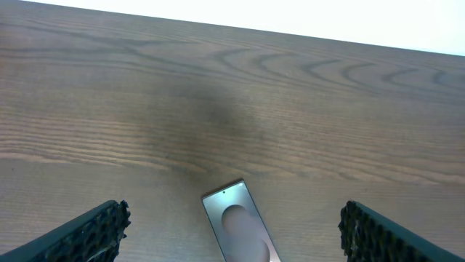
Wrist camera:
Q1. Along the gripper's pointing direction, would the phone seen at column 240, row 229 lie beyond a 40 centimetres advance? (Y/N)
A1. N

